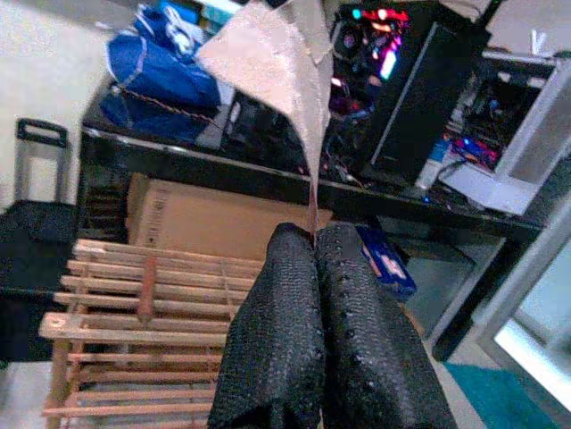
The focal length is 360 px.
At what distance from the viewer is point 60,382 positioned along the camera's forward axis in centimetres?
59.0

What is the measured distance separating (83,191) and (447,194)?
99.1cm

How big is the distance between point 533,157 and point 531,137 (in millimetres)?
74

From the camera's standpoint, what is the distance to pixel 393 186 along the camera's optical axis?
960 mm

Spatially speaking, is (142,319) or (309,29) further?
(142,319)

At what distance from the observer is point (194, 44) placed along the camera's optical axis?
101.1cm

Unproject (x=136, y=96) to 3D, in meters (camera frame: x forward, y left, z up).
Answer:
(0.914, 0.379, 0.285)

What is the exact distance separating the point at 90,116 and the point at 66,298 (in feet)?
1.09

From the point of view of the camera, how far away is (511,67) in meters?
1.14

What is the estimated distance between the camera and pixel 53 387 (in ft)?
1.95

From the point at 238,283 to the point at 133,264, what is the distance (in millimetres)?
214

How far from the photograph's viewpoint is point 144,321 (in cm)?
57.7

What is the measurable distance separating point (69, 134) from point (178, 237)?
2.321ft

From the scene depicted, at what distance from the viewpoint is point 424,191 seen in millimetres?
1045

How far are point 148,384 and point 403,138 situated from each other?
2.722 feet

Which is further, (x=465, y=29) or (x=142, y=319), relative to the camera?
(x=465, y=29)

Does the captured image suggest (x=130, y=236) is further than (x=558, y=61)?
No

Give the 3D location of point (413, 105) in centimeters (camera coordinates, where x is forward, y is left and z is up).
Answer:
(84.6, -30.2, 24.5)

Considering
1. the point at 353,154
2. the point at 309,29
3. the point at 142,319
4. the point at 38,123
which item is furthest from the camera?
the point at 38,123

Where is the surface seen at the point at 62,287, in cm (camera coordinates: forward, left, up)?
(85.9, 53.8, -18.9)

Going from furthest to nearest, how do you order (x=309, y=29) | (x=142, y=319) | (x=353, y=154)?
(x=353, y=154)
(x=142, y=319)
(x=309, y=29)

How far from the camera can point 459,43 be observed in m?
0.81

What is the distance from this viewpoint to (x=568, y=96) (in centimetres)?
100.9
